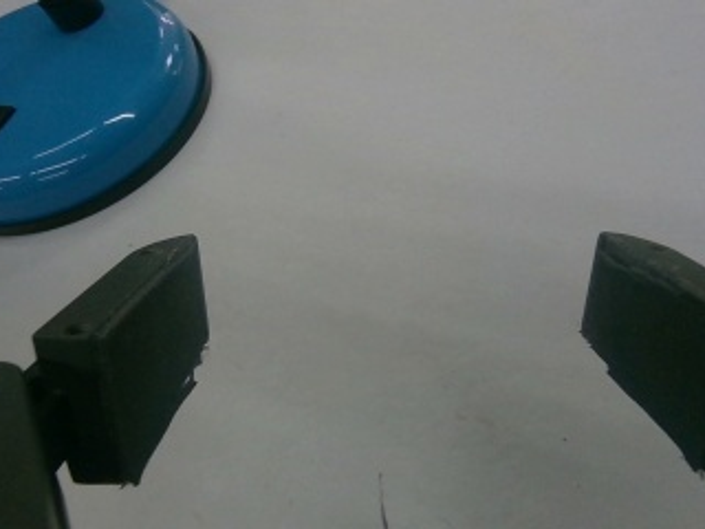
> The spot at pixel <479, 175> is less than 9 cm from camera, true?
no
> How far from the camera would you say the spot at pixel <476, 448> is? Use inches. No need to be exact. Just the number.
5
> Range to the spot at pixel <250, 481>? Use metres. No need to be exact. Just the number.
0.13
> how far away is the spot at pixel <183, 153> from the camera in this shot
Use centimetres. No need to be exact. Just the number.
21
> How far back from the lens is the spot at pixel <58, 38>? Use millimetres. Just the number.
223
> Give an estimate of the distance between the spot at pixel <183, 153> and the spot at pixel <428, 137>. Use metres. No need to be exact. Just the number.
0.10
